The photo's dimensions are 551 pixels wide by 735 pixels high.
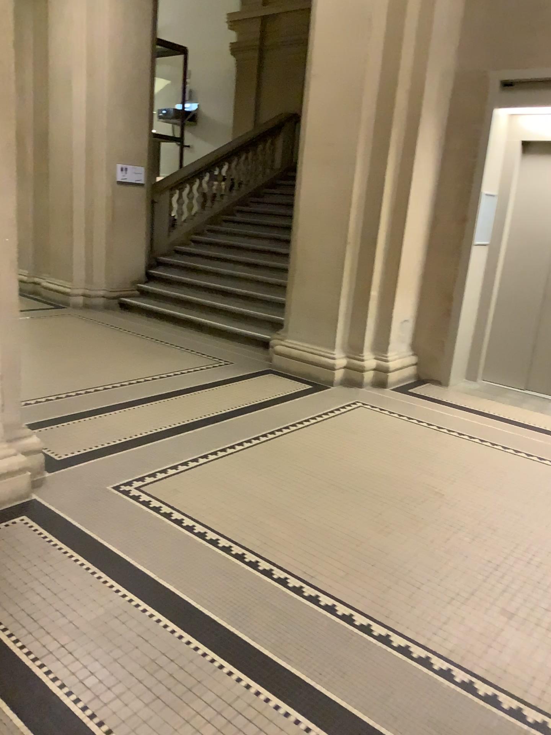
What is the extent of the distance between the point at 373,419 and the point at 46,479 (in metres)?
2.37

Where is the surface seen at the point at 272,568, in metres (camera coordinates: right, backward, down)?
(-0.01, -2.59, 0.88)

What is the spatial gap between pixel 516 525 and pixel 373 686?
1496 millimetres

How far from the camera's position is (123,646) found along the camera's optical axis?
2.07m

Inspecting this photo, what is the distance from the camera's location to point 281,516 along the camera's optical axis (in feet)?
9.92

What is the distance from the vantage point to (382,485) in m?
3.46

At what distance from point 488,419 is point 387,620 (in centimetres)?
277

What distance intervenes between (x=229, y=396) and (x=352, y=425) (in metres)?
1.00

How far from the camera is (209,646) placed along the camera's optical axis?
2.10 meters

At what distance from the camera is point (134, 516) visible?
2.89 meters

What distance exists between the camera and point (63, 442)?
3635mm

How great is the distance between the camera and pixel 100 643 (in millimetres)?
2076

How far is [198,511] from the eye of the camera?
3.01m

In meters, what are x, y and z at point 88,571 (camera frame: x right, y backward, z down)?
(-0.74, -2.44, 0.85)

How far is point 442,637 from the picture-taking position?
2.24m

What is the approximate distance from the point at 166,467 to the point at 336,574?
4.19 feet

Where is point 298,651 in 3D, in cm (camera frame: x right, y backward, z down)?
(8, -212, 101)

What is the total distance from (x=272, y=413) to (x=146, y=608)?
2321 millimetres
